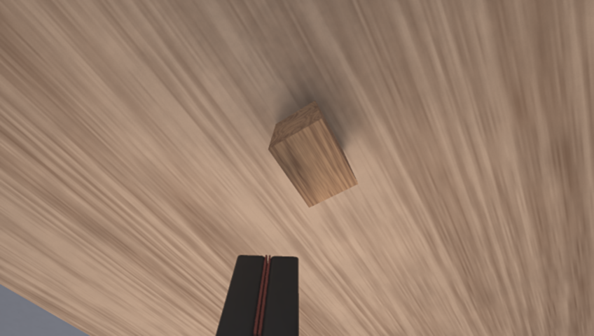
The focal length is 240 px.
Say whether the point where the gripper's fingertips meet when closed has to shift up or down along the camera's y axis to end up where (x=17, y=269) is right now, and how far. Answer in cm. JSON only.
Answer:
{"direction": "down", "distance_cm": 6.5}

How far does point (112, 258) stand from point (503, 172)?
400 millimetres

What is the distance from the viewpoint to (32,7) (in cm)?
15.5

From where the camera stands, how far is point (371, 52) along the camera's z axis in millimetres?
166

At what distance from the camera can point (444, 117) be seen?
187 millimetres

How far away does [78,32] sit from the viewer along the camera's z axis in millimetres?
162

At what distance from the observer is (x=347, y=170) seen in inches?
5.80

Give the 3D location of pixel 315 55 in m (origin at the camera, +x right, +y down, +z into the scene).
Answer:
(0.013, -0.080, 0.168)

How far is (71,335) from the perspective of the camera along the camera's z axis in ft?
6.309

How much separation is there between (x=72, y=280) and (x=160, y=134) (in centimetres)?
23.0

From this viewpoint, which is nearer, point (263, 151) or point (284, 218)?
point (263, 151)

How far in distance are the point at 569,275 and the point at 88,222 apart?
52.2cm

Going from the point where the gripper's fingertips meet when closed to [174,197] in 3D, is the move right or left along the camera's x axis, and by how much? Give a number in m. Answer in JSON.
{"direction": "left", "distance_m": 0.101}

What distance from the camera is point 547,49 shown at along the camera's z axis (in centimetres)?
16.5

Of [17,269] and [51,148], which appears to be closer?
[51,148]

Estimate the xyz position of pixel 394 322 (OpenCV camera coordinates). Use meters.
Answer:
(0.126, 0.201, 0.307)

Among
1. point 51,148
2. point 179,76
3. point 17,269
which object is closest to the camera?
point 179,76

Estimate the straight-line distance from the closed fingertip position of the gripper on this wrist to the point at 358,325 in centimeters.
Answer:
26.9

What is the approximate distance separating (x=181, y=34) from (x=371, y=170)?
0.587 feet

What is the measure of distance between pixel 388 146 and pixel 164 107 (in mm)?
184

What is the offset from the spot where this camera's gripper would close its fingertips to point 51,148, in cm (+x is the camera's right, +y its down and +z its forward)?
(-19.5, -6.6, 8.7)

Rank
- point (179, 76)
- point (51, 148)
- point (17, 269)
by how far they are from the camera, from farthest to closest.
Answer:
1. point (17, 269)
2. point (51, 148)
3. point (179, 76)

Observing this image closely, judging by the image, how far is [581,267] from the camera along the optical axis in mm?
261

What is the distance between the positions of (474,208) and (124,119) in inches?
12.61

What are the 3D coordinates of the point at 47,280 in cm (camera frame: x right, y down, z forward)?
(-29.1, 13.1, 27.3)

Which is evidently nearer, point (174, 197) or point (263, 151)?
point (263, 151)

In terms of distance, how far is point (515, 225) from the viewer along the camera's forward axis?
23.5 cm
